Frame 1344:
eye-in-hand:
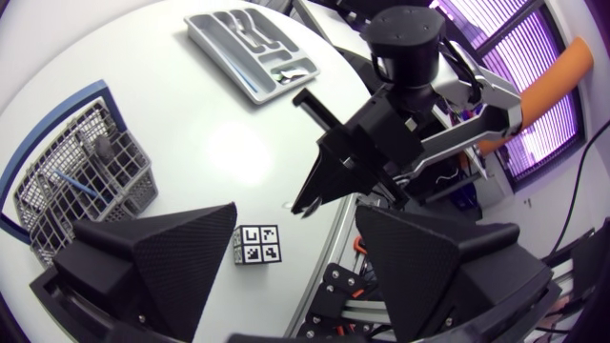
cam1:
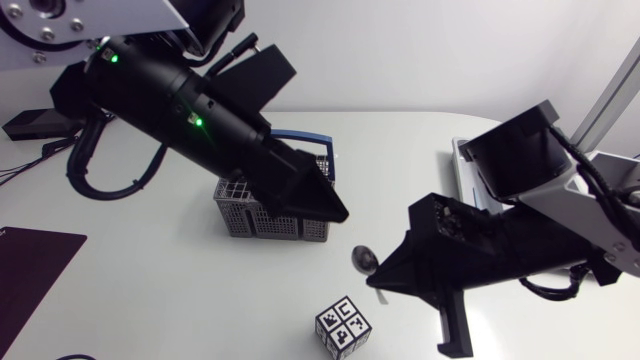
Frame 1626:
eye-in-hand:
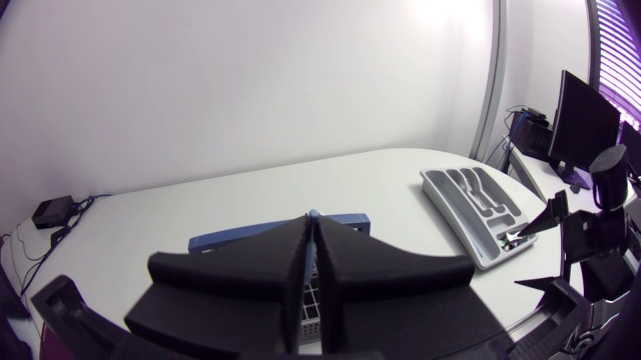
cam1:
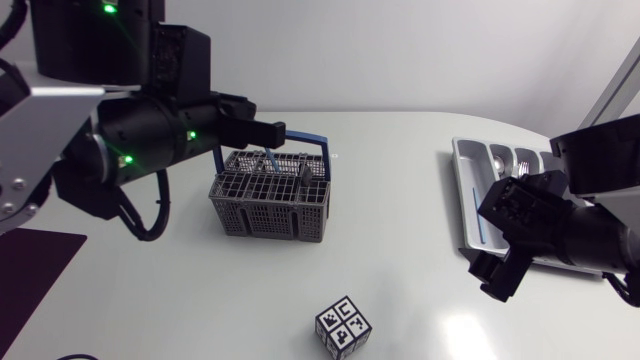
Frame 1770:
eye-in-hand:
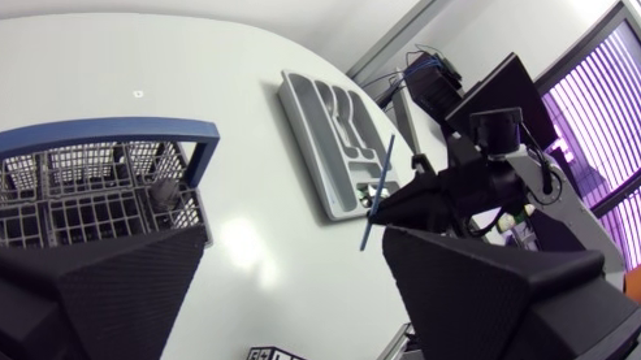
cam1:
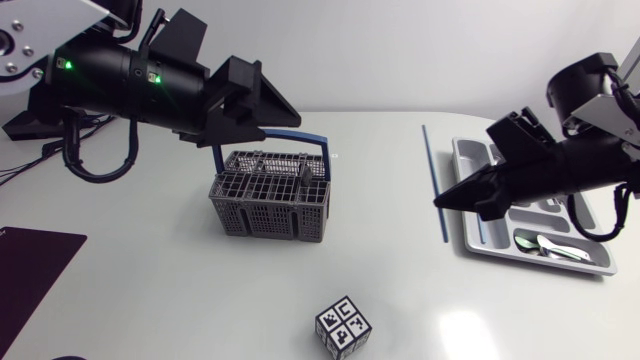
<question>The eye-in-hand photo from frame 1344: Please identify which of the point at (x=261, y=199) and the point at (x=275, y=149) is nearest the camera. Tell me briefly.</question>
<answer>Closer: the point at (x=261, y=199)</answer>
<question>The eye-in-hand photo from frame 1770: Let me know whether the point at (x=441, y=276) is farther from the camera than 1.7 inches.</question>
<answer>Yes.</answer>
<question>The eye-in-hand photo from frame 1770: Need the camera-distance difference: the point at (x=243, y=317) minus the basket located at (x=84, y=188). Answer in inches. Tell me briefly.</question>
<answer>by 6.3 inches</answer>
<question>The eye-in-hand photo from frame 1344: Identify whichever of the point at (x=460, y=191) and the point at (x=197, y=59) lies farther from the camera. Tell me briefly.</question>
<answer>The point at (x=460, y=191) is further.</answer>
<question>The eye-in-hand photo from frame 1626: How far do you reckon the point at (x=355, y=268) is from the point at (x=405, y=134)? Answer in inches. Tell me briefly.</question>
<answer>Estimated: 38.3 inches.</answer>
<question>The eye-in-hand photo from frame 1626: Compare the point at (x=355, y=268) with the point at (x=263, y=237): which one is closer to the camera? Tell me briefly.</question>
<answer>The point at (x=355, y=268) is nearer.</answer>
